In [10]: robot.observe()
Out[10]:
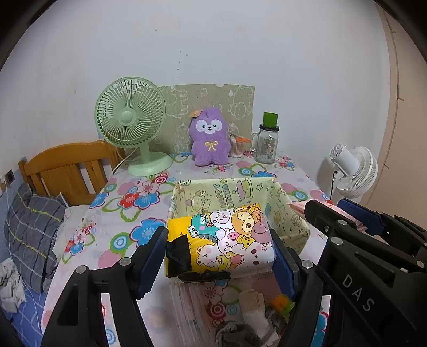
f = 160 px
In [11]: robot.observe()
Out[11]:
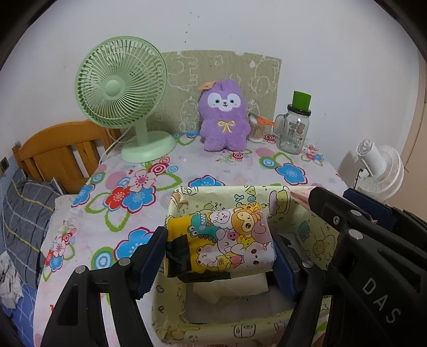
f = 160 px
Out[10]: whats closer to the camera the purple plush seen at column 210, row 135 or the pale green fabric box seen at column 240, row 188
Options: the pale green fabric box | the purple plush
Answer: the pale green fabric box
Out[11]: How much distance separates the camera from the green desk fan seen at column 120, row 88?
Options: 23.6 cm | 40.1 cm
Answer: 23.6 cm
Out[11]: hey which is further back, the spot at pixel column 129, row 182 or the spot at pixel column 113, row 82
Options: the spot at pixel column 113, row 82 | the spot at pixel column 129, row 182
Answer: the spot at pixel column 129, row 182
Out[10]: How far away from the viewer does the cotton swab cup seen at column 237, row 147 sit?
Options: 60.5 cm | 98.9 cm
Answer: 60.5 cm
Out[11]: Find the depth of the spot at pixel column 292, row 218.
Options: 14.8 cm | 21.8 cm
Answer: 21.8 cm
